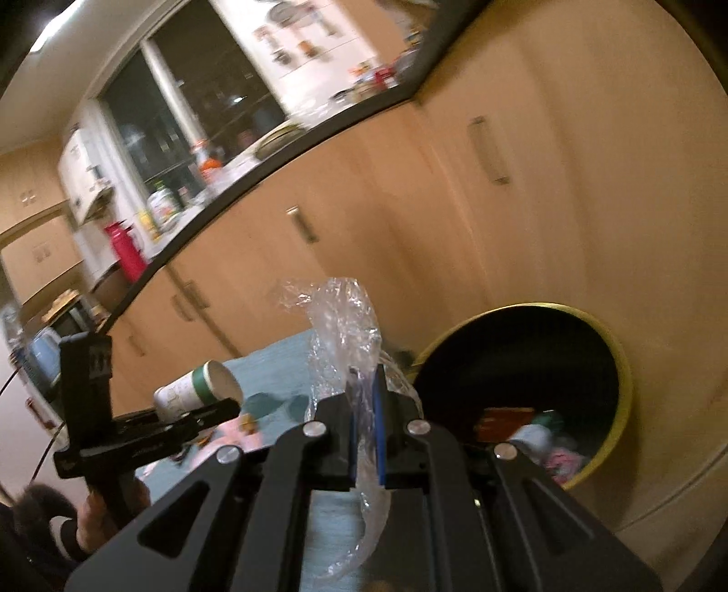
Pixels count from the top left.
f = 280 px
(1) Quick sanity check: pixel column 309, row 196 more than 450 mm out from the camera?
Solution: yes
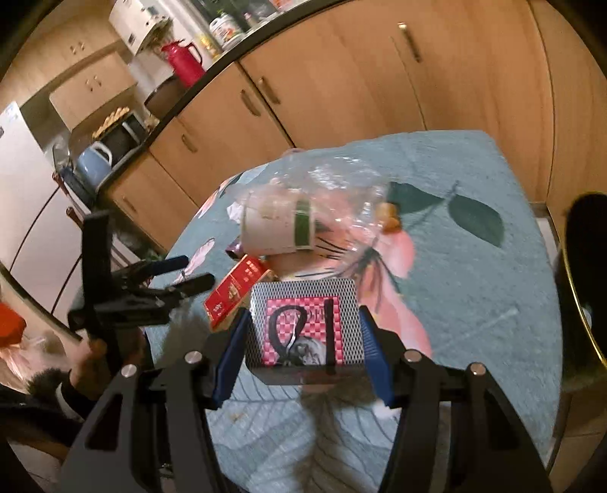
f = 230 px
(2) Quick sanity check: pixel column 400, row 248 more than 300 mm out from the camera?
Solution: no
